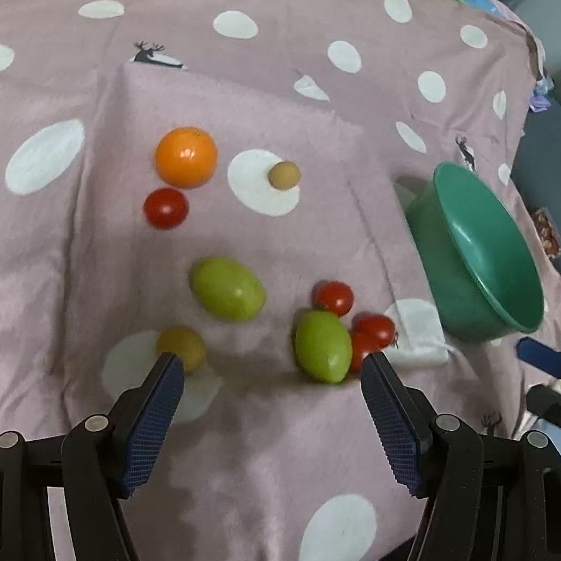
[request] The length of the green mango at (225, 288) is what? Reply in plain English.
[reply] Somewhere around 4.9 centimetres.
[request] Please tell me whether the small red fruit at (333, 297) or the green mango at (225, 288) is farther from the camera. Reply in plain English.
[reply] The small red fruit is the more distant one.
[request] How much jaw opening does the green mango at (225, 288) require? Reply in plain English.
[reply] That'd be about 3.5 centimetres.
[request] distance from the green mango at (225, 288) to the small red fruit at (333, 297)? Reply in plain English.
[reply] They're about 8.2 centimetres apart.
